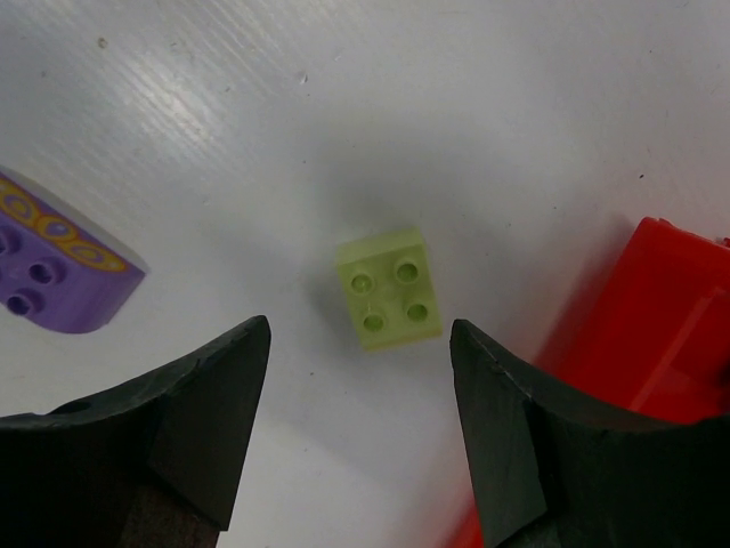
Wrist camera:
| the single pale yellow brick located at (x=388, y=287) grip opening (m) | 0.03 |
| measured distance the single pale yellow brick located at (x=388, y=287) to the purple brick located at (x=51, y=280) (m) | 0.12 |
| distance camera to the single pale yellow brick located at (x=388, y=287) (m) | 0.16 |
